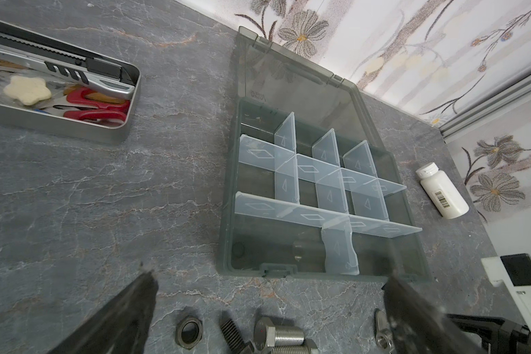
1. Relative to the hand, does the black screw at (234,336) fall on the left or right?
left
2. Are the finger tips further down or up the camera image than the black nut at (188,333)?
up
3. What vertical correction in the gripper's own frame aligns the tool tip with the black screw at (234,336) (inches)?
down: 6
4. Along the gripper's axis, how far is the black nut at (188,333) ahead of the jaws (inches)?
2
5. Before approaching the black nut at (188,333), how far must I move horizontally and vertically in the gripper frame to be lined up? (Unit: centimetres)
left: 7; down: 13
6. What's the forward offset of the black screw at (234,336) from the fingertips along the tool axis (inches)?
2
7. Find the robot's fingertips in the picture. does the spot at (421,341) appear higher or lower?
lower
